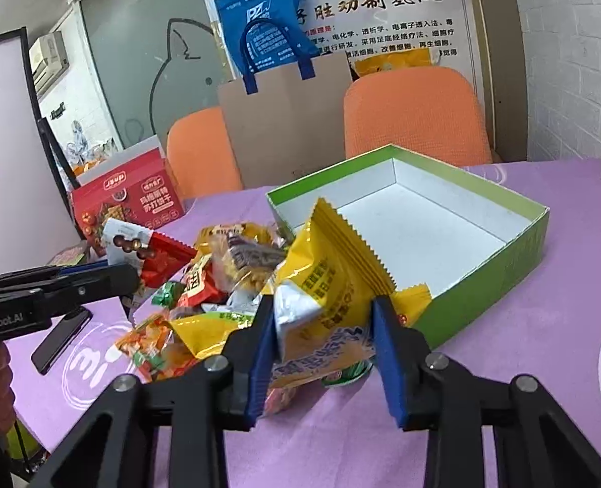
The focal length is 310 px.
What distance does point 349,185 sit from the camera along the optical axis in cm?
45.6

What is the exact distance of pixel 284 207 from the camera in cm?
43.4

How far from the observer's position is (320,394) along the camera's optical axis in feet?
0.773

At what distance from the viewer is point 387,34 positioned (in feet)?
2.724

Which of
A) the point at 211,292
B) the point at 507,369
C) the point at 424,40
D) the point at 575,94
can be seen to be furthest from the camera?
the point at 424,40

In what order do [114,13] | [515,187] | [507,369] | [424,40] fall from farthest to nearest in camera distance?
[114,13] > [424,40] > [515,187] > [507,369]

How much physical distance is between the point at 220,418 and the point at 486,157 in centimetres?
78.6

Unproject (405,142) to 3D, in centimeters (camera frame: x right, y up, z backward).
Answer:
(25.5, 24.8, -70.1)

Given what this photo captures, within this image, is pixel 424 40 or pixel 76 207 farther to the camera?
pixel 424 40

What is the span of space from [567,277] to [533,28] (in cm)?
85.8

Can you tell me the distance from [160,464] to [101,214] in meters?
0.515

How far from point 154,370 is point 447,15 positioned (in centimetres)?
115.4

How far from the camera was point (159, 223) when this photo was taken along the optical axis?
606 mm

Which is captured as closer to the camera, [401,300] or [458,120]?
[401,300]

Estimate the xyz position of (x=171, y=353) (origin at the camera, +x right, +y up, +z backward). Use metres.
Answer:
(-0.128, -0.109, -0.274)

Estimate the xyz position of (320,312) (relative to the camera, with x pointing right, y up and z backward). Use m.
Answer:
(0.006, -0.023, -0.104)

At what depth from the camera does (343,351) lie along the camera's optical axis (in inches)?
4.94

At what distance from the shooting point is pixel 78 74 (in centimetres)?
129.8

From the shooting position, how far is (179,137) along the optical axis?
3.505ft

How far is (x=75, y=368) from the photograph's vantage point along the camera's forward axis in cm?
32.3

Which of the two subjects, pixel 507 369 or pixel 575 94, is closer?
pixel 507 369

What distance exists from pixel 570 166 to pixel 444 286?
36.9cm

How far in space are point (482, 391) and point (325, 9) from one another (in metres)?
1.139
